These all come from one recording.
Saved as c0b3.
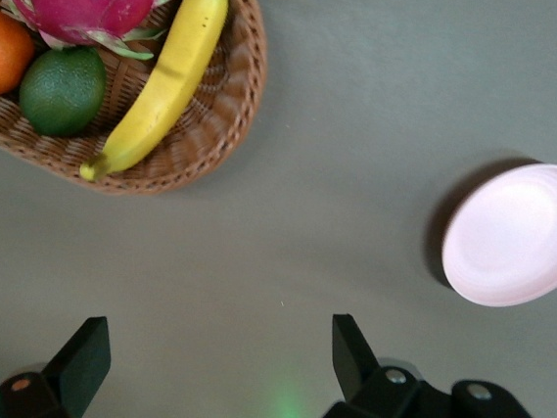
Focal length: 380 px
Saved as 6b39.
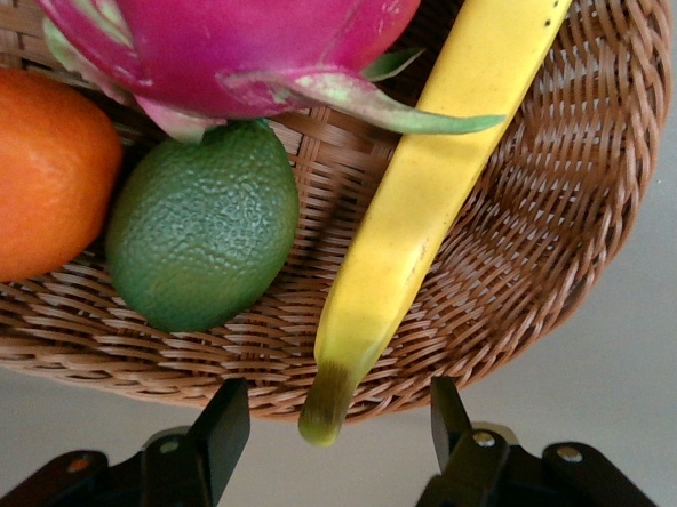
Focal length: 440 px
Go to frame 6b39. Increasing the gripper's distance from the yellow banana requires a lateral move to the left.
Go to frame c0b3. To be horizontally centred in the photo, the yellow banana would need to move right.
